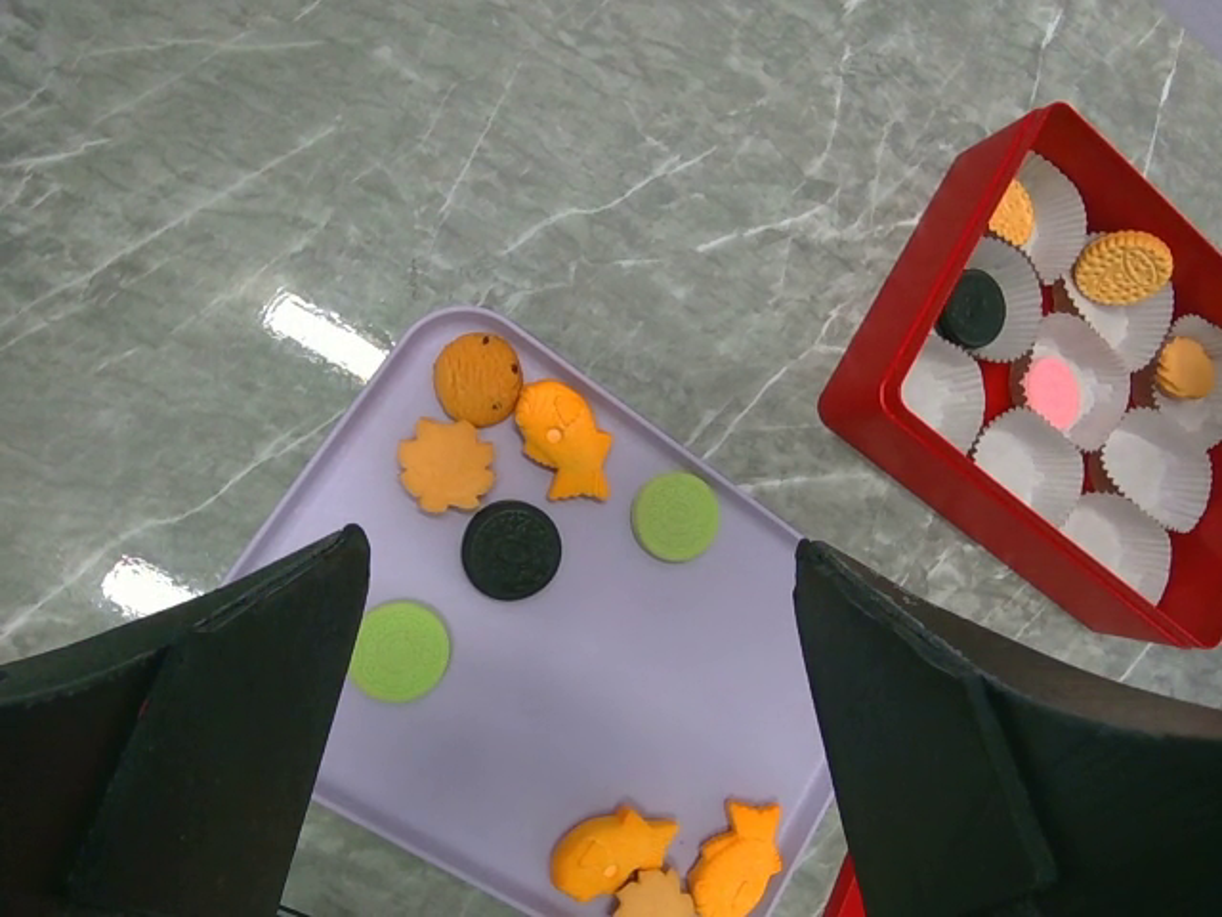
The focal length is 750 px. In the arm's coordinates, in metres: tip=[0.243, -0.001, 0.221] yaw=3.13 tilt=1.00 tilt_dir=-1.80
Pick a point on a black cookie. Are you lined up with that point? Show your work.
Black cookie: at (510, 543)
Where the gripper would land if lowered vertically: (456, 534)
Gap right in the image ≈ 0.023 m
Gap up in the image ≈ -0.004 m
Image right, in the arm's axes = (cos(yaw), sin(yaw)) = (cos(3.13), sin(3.13)) = (-1.000, 0.012)
Image up, in the arm's axes = (-sin(yaw), cos(yaw)) = (-0.012, -1.000)
Move = gap right × image right + gap up × image up = 0.023 × (-1.000, 0.012) + (-0.004) × (-0.012, -1.000) = (-0.023, 0.004) m
New position = tip + move = (0.243, -0.001) + (-0.023, 0.004) = (0.220, 0.003) m
Distance to move = √((-0.023)² + 0.004²) = 0.023 m
Lined up (within 0.02 m)? 0.023 ≥ 0.02, so no
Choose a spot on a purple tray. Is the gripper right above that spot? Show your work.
Purple tray: at (587, 696)
Where the gripper would land if lowered vertically: (456, 534)
Gap right in the image ≈ 0.064 m
Gap up in the image ≈ -0.077 m
Image right, in the arm's axes = (cos(yaw), sin(yaw)) = (cos(3.13), sin(3.13)) = (-1.000, 0.012)
Image up, in the arm's axes = (-sin(yaw), cos(yaw)) = (-0.012, -1.000)
Move = gap right × image right + gap up × image up = 0.064 × (-1.000, 0.012) + (-0.077) × (-0.012, -1.000) = (-0.063, 0.078) m
New position = tip + move = (0.243, -0.001) + (-0.063, 0.078) = (0.180, 0.077) m
Distance to move = √((-0.063)² + 0.078²) = 0.100 m
Lined up (within 0.02 m)? 0.100 ≥ 0.02, so no
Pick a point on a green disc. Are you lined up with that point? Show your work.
Green disc: at (401, 658)
Where the gripper would land if lowered vertically: (456, 534)
Gap right in the image ≈ -0.023 m
Gap up in the image ≈ -0.054 m
Image right, in the arm's axes = (cos(yaw), sin(yaw)) = (cos(3.13), sin(3.13)) = (-1.000, 0.012)
Image up, in the arm's axes = (-sin(yaw), cos(yaw)) = (-0.012, -1.000)
Move = gap right × image right + gap up × image up = -0.023 × (-1.000, 0.012) + (-0.054) × (-0.012, -1.000) = (0.024, 0.054) m
New position = tip + move = (0.243, -0.001) + (0.024, 0.054) = (0.267, 0.053) m
Distance to move = √(0.024² + 0.054²) = 0.059 m
Lined up (within 0.02 m)? 0.059 ≥ 0.02, so no
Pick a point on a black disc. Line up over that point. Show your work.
Black disc: at (974, 316)
Where the gripper would land if lowered vertically: (456, 534)
Gap right in the image ≈ 0.282 m
Gap up in the image ≈ 0.124 m
Image right, in the arm's axes = (cos(yaw), sin(yaw)) = (cos(3.13), sin(3.13)) = (-1.000, 0.012)
Image up, in the arm's axes = (-sin(yaw), cos(yaw)) = (-0.012, -1.000)
Move = gap right × image right + gap up × image up = 0.282 × (-1.000, 0.012) + 0.124 × (-0.012, -1.000) = (-0.283, -0.121) m
New position = tip + move = (0.243, -0.001) + (-0.283, -0.121) = (-0.040, -0.122) m
Distance to move = √((-0.283)² + (-0.121)²) = 0.308 m
Lined up before moving (within 0.02 m)? 0.308 ≥ 0.02, so no
